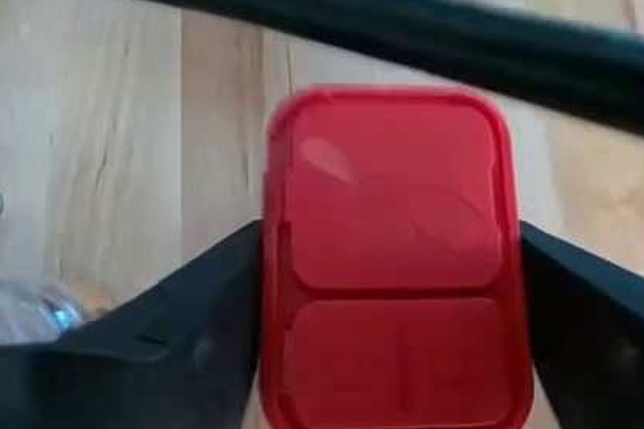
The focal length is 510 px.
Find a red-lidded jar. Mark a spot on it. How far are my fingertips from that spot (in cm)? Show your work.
Where the fingertips would meet: pixel (391, 240), depth ~ 10.9 cm
Red-lidded jar: pixel (392, 246), depth ~ 8.8 cm
Forward = object depth - fingertip depth = 8.8 - 10.9 = -2.1 cm
Right of the fingertips ~ -0.2 cm
Down from the fingertips ~ -0.3 cm
Distance = sqrt(forward**2 + right**2 + down**2) = sqrt((-2.1)**2 + (-0.2)**2 + (-0.3)**2) = 2.1 cm
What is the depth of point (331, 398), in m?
0.081
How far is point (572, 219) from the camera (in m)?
0.180
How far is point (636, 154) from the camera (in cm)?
18.9
